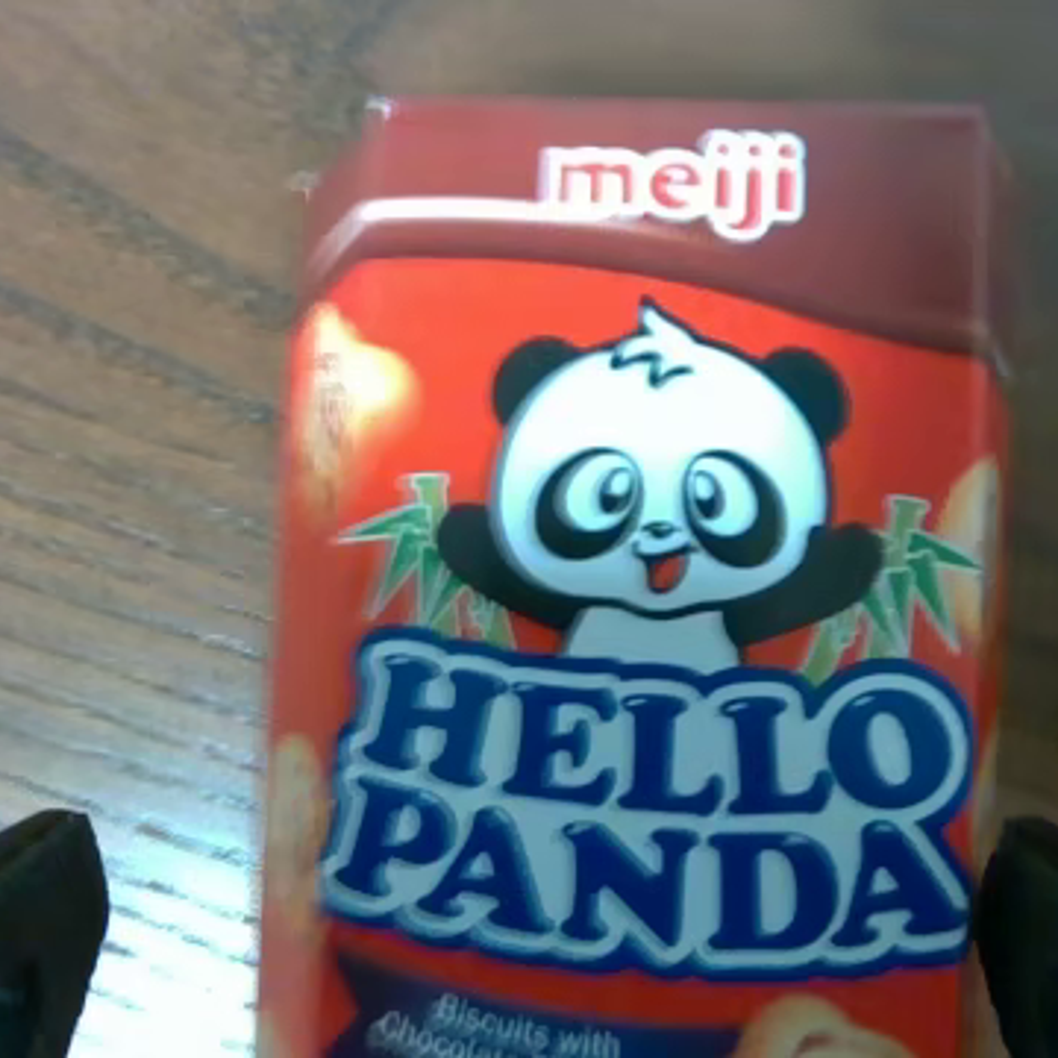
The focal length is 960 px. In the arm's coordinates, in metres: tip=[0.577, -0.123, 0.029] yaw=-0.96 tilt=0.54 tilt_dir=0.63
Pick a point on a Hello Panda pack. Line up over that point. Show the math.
Hello Panda pack: pixel (639, 518)
Where the gripper would land: (524, 867)
Offset right in the image ≈ 0.010 m
Offset up in the image ≈ 0.034 m
Image right, in the arm's axes = (cos(yaw), sin(yaw)) = (cos(-0.96), sin(-0.96)) = (0.574, -0.819)
Image up, in the arm's axes = (-sin(yaw), cos(yaw)) = (0.819, 0.574)
Move = offset right × image right + offset up × image up = 0.010 × (0.574, -0.819) + 0.034 × (0.819, 0.574) = (0.034, 0.011) m
New position = tip + move = (0.577, -0.123) + (0.034, 0.011) = (0.611, -0.112) m
Distance to move = √(0.034² + 0.011²) = 0.036 m
Lined up before moving (within 0.02 m)? 0.036 ≥ 0.02, so no
